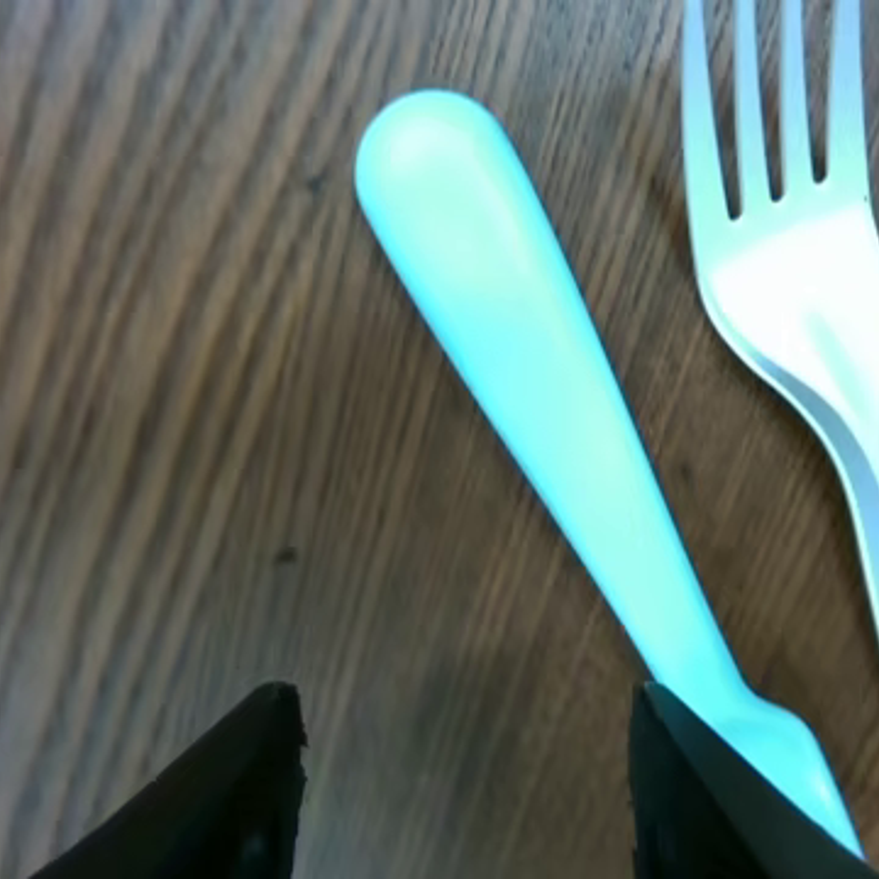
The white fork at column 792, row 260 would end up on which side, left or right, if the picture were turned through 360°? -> right
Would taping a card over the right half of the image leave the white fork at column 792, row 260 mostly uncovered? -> no
